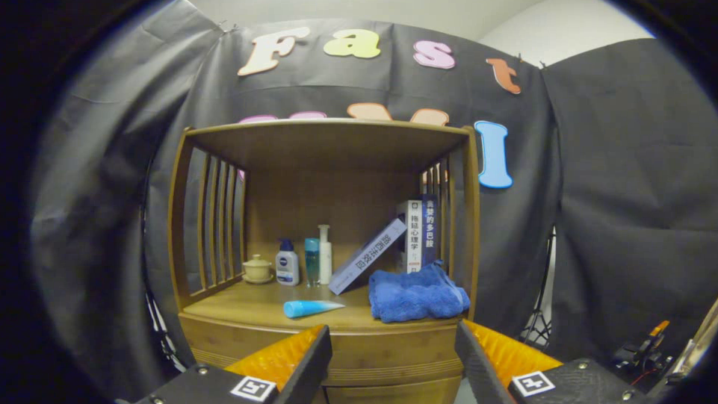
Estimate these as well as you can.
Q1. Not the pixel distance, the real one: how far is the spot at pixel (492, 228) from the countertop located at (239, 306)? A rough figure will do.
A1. about 85 cm

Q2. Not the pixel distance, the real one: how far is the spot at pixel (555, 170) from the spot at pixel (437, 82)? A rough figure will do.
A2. about 70 cm

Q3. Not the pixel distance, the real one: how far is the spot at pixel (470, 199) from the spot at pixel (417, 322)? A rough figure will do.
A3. about 26 cm

